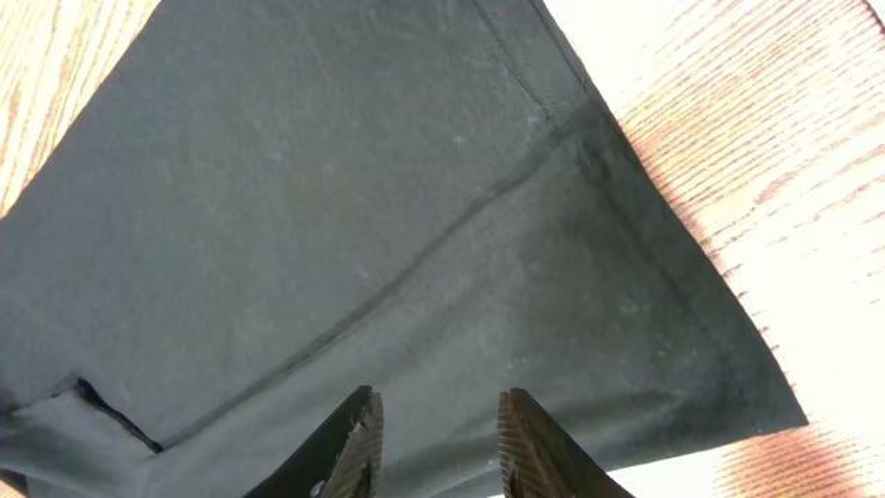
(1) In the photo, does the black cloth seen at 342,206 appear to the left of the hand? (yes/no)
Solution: yes
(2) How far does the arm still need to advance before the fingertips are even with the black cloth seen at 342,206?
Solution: Around 14.7 centimeters forward.
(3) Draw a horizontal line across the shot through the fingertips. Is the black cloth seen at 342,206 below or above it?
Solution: The black cloth seen at 342,206 appears above the fingertips in the shot.
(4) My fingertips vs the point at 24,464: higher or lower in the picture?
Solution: The fingertips are higher in the picture.
